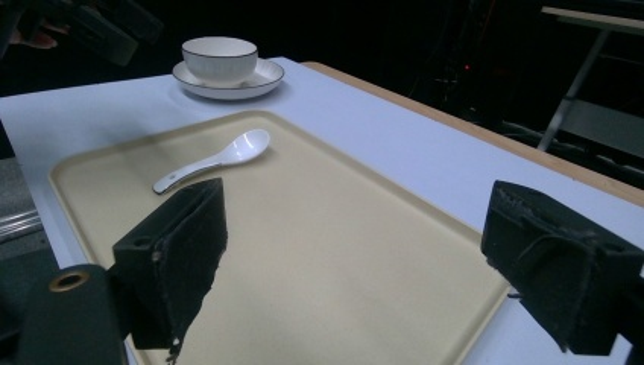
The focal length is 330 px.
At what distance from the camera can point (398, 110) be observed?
0.549m

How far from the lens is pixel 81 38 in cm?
23.9

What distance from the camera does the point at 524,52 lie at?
5.394 feet

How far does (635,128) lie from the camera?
136.7cm

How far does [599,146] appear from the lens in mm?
1783

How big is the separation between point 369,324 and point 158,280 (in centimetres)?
19.4

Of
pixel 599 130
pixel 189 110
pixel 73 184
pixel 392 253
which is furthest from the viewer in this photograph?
pixel 599 130

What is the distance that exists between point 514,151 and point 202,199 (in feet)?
1.717

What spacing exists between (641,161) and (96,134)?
92.50 inches

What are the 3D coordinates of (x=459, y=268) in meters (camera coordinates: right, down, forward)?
(0.115, 0.072, 0.274)

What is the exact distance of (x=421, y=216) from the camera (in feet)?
1.060

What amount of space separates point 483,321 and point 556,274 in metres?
0.182

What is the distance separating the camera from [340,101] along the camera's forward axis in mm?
554

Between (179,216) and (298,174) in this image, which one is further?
(298,174)

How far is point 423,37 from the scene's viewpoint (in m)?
1.636

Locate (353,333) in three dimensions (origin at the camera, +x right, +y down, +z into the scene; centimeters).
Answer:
(2.1, 10.1, 22.0)

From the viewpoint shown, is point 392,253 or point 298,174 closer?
point 392,253

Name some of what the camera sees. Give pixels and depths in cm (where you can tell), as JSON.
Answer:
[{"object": "bowl", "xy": [220, 60], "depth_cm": 47.3}, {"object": "spoon", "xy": [216, 161], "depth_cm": 36.0}, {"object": "plate", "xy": [262, 78]}]
